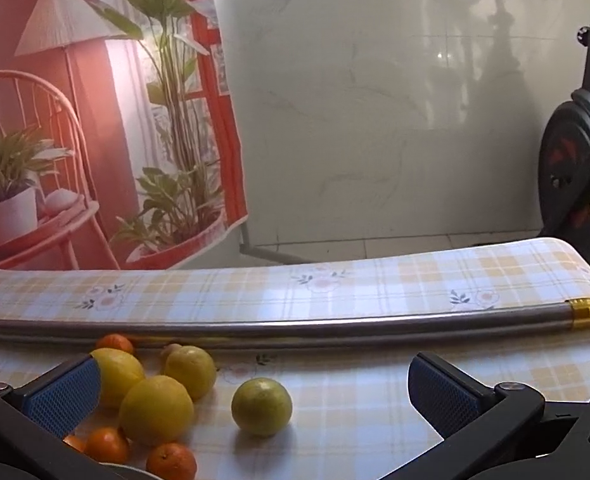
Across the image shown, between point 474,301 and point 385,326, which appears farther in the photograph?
point 474,301

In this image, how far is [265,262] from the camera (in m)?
1.526

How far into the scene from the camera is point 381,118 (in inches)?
56.25

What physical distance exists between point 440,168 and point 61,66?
3.792 feet

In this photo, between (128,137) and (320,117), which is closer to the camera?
(128,137)

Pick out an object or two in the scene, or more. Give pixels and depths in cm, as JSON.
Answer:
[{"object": "greenish lemon", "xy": [262, 406], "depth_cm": 34.4}]

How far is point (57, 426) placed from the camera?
3.71 inches

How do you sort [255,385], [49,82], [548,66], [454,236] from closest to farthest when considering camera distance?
[255,385], [49,82], [548,66], [454,236]

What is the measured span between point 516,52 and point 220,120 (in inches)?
37.53

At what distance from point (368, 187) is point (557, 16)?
872mm

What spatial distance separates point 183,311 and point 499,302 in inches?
13.87

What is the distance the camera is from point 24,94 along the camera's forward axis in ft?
2.563

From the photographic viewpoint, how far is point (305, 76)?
4.515 ft

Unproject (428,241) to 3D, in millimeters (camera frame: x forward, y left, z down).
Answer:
(1575, -455, 4)

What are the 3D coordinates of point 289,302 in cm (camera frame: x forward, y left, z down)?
(52.6, 0.6, 6.9)

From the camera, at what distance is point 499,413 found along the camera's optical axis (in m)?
0.079

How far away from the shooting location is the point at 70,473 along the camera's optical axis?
5.9cm

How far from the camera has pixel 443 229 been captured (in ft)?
5.172
